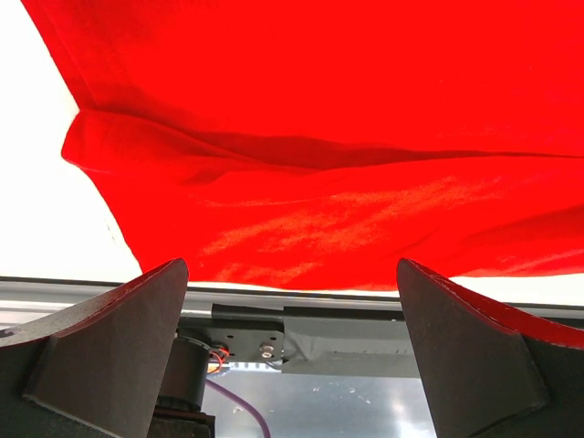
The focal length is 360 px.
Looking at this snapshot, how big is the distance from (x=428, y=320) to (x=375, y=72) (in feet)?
0.34

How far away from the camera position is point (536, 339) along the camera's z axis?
6.5 cm

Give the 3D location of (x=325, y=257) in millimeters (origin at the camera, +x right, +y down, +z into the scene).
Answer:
(28, 21, 251)

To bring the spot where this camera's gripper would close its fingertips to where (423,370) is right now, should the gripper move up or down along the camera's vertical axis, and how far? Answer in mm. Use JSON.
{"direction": "down", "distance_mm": 30}

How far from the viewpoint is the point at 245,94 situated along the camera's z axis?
160 mm

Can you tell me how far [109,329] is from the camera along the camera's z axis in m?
0.09

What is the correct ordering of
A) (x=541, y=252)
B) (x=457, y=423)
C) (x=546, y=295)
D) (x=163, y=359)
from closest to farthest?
(x=457, y=423) → (x=163, y=359) → (x=541, y=252) → (x=546, y=295)

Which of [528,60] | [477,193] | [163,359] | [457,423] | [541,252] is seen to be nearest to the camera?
[457,423]

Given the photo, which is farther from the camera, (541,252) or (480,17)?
(541,252)

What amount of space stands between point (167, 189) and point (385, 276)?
0.545 feet

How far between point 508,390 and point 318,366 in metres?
0.34

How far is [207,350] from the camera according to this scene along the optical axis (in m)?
0.35

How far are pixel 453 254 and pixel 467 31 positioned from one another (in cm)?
14.9

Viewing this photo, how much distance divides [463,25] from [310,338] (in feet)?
0.92

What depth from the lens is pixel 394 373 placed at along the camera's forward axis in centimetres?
40.5

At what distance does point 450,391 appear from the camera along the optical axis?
9.9cm

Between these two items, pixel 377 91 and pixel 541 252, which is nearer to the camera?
pixel 377 91

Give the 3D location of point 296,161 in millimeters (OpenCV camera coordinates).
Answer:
(6, -35, 189)

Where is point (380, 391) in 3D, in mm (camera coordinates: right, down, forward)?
(122, 205, 451)

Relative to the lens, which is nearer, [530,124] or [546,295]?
[530,124]

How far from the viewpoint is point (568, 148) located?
0.18 m

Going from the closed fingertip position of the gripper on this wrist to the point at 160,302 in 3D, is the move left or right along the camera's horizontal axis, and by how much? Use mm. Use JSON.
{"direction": "left", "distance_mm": 40}

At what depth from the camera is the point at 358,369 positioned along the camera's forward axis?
0.40m

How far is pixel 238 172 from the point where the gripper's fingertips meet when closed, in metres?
0.07

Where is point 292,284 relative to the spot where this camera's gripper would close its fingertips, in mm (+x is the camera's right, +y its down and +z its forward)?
(7, 25, 122)

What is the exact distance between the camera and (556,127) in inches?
6.68

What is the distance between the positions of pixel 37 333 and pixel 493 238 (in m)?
0.25
